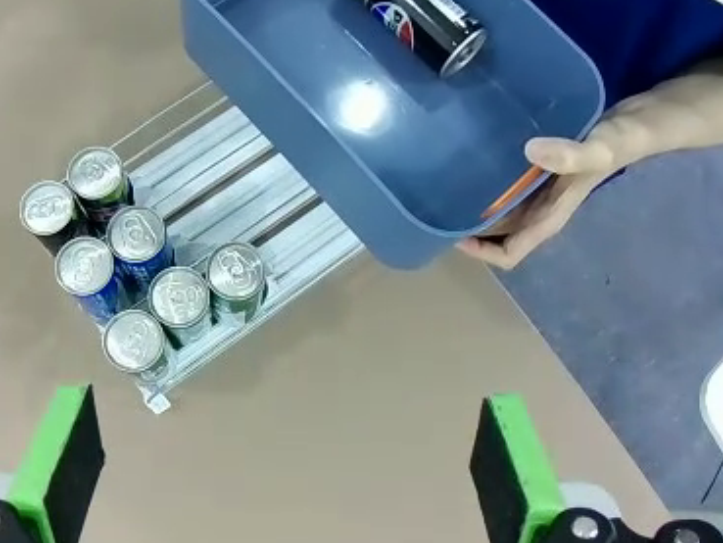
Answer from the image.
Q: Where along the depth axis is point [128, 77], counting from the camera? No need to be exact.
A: About 76 centimeters from the camera.
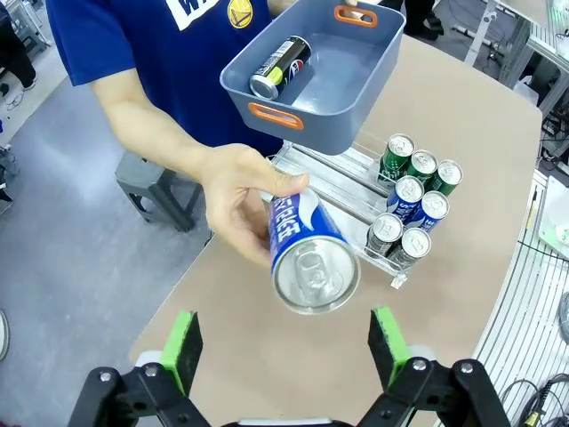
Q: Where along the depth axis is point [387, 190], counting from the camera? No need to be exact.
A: About 67 centimeters from the camera.
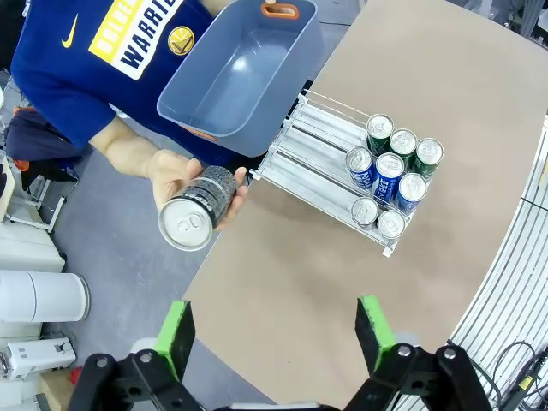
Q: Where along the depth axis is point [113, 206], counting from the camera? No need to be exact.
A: About 208 centimeters from the camera.
